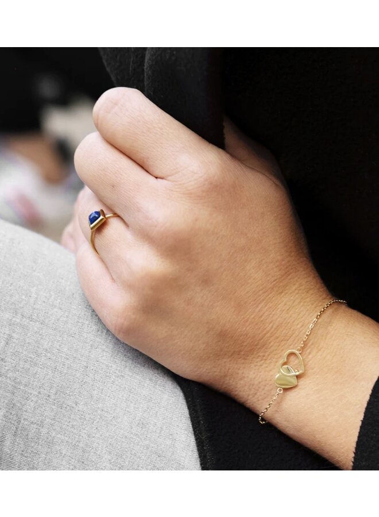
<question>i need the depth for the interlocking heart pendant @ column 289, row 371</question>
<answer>30.0 centimetres.</answer>
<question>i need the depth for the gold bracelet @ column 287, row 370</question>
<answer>30.0 centimetres.</answer>
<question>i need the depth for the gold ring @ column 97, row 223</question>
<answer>30.7 centimetres.</answer>
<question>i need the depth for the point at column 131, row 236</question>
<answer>30.1 centimetres.</answer>
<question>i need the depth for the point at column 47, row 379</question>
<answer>29.3 centimetres.</answer>
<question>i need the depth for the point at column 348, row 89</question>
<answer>29.5 centimetres.</answer>
